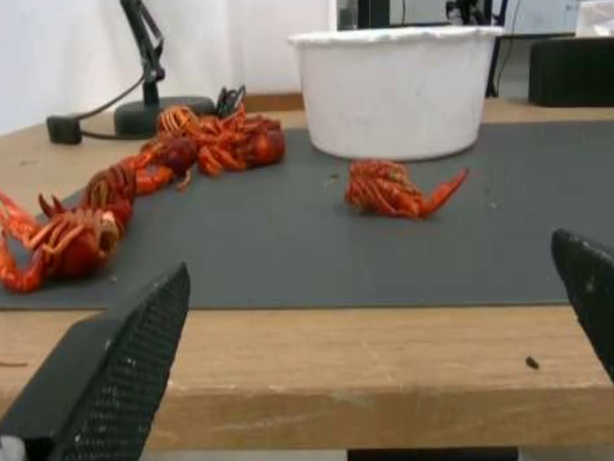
Could you estimate how far the spot at (x=155, y=55) is from the camera (inches)?
24.7in
Estimate the distance that separates the bowl at (x=394, y=89) and the spot at (x=155, y=55). Measure in inches.
15.4in
Tell me how far into the scene the spot at (x=485, y=389) sits, measured from the camera. Measure in inches.
6.2in
Verify: the bowl at (x=394, y=89) has smaller depth from the camera than the spot at (x=500, y=217). True or false?
false
Depth of the spot at (x=522, y=415) from the viewer (inches)?
6.2in
